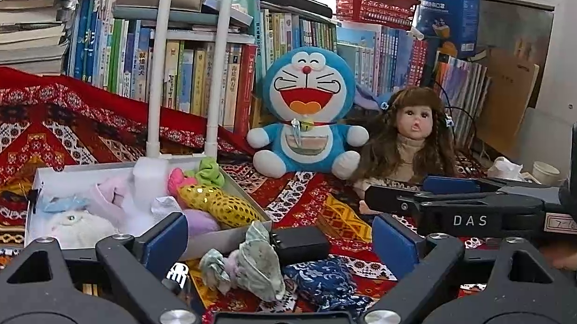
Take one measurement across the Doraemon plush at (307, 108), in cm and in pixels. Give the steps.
Physical span ≈ 22.9 cm
Opposite edges: (306, 170), (309, 47)
Span in pixels = √((309 - 306)² + (170 - 47)²) = 123 px
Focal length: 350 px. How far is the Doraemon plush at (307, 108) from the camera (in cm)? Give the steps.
Depth = focal length · physical span / span in pixels = 350 · 22.9 / 123 = 65.2 cm
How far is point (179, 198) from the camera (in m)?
0.450
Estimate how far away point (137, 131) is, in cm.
60.8
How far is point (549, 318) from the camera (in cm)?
4.7
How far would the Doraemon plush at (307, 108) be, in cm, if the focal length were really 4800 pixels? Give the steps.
Depth = focal length · physical span / span in pixels = 4800 · 22.9 / 123 = 893.7 cm
